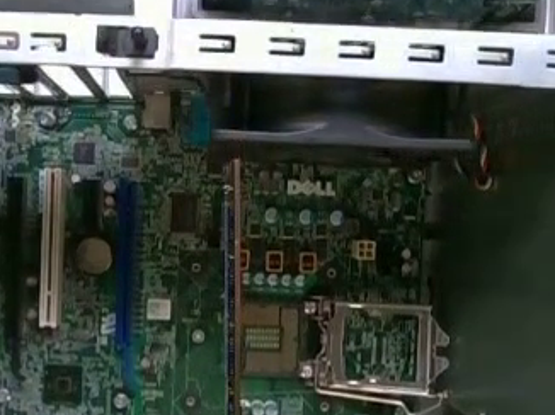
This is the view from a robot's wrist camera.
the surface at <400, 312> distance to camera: 370 millimetres
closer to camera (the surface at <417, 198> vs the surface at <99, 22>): The surface at <99, 22>
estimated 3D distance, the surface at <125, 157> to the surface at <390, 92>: 175 millimetres
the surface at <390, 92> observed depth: 239 millimetres
